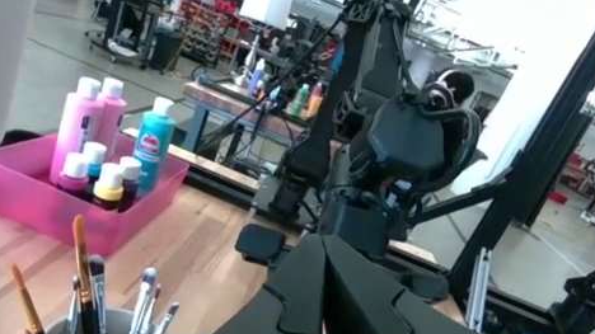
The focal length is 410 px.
Estimate how far from the lens the point at x=529, y=194 is. (Unit: centimeters) Roughly is fine.
74 cm
Compute the depth of the point at x=572, y=179 in camera coordinates. (Unit: centimeters) Roughly is fine.
477 cm
how much further back is the point at x=308, y=194 compared to the point at x=435, y=156
(Unit: centimeters) Roughly is fine.
48 cm
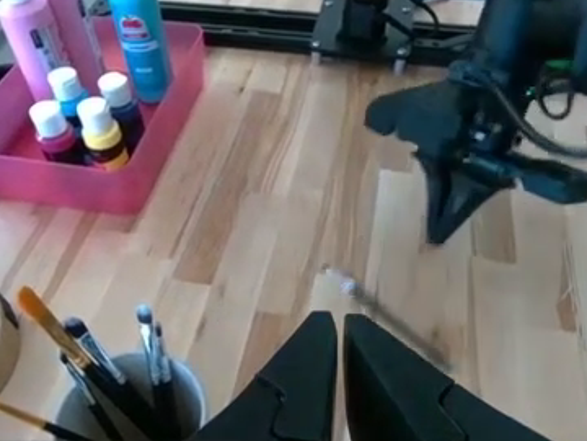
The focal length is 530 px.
Estimate how far from the lens the point at x=258, y=120 is. (Unit: centimeters) Roughly is fine.
62 cm
Compute the depth of the point at x=380, y=311 in camera coordinates. (Unit: centimeters) Roughly is fine.
45 cm
